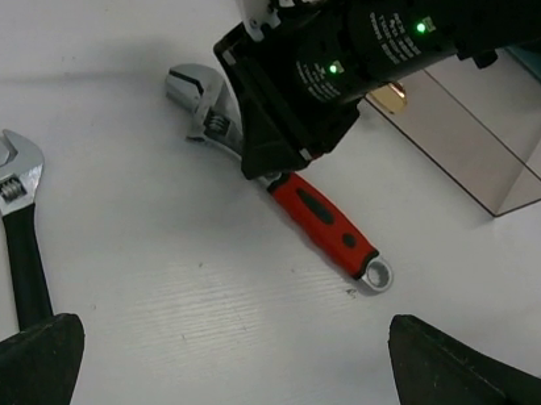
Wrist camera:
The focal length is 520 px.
1. For an observer opposite the camera and looking at it, does the black-handled wrench seen at (9,186) appear to the left of the adjustable wrench seen at (196,87)?
no
2. If the adjustable wrench seen at (196,87) is going to bump into the black-handled wrench seen at (9,186) by moving sideways, it has to move which way in the picture, left or right?
left
